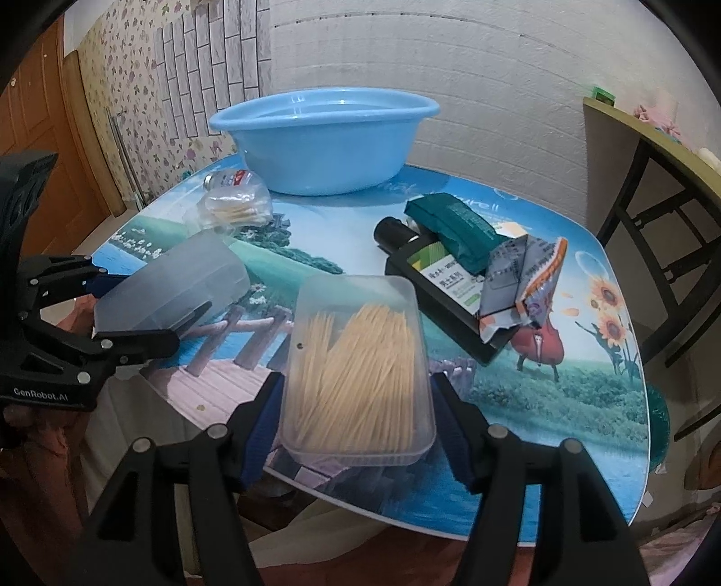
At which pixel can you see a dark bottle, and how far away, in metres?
(433, 280), 0.155 metres

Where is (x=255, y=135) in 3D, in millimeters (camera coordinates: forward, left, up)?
(189, 85, 141)

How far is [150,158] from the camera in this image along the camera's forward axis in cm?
102.8

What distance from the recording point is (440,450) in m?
0.115

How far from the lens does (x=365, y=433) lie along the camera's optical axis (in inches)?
3.91

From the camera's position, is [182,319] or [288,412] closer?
[288,412]

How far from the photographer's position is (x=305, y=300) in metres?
0.143

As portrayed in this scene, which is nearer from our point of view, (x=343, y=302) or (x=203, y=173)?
(x=343, y=302)

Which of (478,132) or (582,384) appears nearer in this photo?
(582,384)

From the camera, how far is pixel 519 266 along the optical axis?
4.85 inches

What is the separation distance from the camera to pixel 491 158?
0.621 m

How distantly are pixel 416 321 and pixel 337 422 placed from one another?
0.195 ft

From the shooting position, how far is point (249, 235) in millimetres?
222

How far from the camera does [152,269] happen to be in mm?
152

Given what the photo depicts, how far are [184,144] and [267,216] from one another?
46.37 inches

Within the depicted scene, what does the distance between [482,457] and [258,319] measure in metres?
0.143

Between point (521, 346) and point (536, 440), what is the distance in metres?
0.062

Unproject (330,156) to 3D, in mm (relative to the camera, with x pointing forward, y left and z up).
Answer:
(211, 23, 125)
